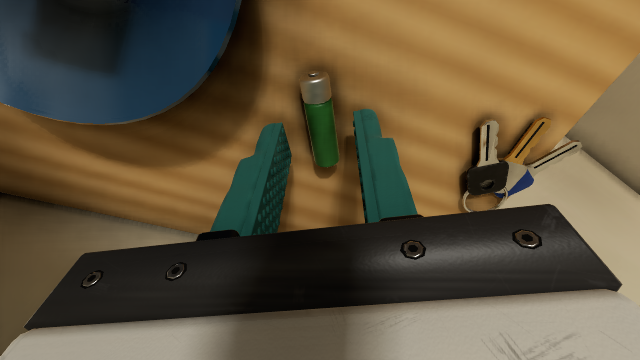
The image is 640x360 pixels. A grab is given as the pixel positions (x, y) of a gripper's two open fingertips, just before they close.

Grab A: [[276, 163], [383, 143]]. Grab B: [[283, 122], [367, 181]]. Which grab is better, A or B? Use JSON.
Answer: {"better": "A", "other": "slips"}

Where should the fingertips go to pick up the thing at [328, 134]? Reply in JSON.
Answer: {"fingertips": [[288, 121], [356, 112]]}

